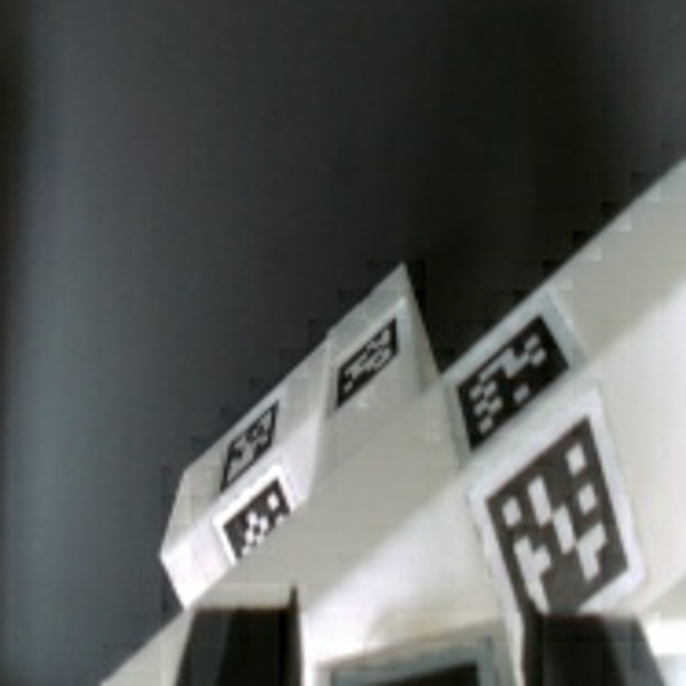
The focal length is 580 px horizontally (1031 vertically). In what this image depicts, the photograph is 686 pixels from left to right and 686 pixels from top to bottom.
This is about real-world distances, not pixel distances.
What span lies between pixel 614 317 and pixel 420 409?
40 millimetres

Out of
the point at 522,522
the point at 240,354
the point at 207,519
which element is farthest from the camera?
the point at 240,354

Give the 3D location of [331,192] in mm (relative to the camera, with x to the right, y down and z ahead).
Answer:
(-4, -29, 197)

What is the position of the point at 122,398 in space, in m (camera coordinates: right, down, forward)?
(-0.079, 0.011, 0.213)

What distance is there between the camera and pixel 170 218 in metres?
0.201

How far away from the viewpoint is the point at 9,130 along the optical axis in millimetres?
199

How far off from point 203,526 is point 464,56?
11.8cm

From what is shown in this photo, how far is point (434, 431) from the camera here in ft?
0.379

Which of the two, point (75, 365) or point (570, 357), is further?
point (75, 365)

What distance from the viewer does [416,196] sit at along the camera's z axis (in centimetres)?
19.5

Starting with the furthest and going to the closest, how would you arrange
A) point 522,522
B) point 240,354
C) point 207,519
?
1. point 240,354
2. point 207,519
3. point 522,522

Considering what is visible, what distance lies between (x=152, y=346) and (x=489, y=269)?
12.0cm

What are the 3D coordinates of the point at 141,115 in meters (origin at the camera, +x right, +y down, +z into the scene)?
(-0.066, -0.042, 0.196)

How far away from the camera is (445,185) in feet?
0.637

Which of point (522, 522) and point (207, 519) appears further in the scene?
point (207, 519)

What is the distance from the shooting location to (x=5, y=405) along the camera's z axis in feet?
0.706

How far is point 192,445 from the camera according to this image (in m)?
0.215

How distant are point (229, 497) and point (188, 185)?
6.2 centimetres

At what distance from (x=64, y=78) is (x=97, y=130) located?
0.013 metres

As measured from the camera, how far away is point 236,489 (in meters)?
0.181

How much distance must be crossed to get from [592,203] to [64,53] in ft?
0.579

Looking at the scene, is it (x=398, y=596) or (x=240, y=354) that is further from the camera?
(x=240, y=354)

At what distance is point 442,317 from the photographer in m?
0.202
